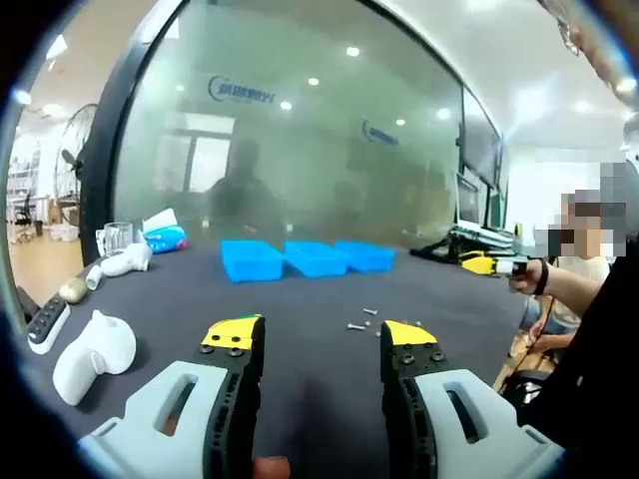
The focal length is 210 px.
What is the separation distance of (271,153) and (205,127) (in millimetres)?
255

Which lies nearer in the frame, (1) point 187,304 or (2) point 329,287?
(1) point 187,304

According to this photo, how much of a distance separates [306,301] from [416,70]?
1.485 metres

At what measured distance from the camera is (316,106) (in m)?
0.730

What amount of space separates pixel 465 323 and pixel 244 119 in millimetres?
835

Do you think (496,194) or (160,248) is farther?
(496,194)

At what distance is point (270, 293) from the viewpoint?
396 millimetres

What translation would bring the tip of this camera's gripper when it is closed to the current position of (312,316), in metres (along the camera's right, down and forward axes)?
(-0.022, 0.094, 0.227)

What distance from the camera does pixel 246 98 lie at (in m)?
0.600

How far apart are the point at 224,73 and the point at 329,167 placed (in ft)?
1.869

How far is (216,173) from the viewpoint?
0.590 m

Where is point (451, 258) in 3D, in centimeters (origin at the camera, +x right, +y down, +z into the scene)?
(51.8, 10.1, 76.2)

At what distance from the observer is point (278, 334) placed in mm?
286

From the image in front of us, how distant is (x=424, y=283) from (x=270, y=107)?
2.555 ft

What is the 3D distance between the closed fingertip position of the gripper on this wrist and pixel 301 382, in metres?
0.128

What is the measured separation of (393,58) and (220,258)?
4.486 ft

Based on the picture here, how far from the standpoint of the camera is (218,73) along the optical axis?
1.742ft

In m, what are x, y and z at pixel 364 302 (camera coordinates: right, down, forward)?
(0.080, 0.142, 0.419)

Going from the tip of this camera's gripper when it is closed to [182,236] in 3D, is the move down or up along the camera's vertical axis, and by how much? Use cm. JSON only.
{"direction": "up", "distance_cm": 4.6}

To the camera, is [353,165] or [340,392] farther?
[353,165]

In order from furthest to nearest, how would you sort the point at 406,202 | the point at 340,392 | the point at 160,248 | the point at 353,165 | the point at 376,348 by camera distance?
the point at 406,202 → the point at 353,165 → the point at 160,248 → the point at 376,348 → the point at 340,392

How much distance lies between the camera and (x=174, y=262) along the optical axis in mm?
422

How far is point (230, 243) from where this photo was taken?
1.660 ft

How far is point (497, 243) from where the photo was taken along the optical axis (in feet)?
2.056

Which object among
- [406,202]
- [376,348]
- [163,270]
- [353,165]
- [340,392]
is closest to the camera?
[340,392]

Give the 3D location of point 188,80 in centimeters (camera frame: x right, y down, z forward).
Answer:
(-49.6, -55.4, 48.1)

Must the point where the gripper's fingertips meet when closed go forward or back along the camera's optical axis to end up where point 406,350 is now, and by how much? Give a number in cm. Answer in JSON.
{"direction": "back", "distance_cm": 4.9}
